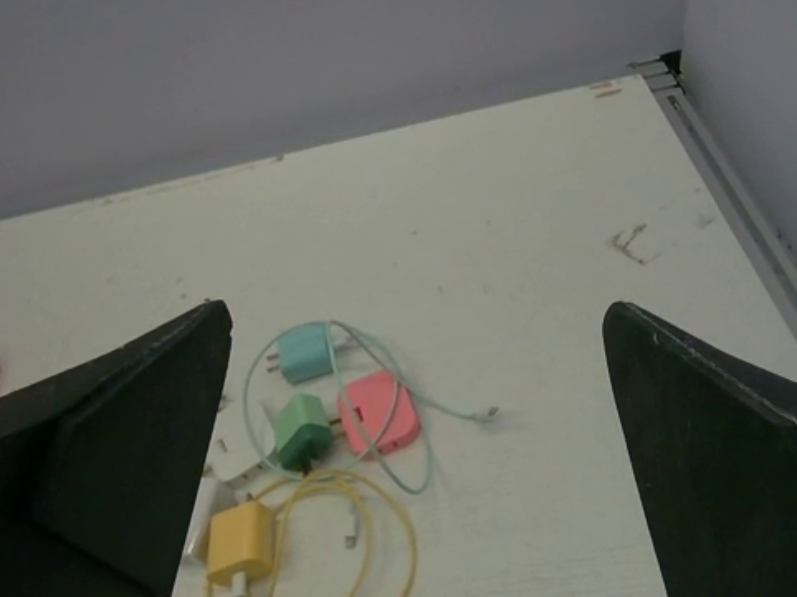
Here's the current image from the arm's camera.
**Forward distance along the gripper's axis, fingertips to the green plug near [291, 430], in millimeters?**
Roughly 121 mm.

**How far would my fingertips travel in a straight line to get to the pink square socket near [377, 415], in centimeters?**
37.6 cm.

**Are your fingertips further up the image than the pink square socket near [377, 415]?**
Yes.

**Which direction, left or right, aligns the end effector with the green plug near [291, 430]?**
Left!

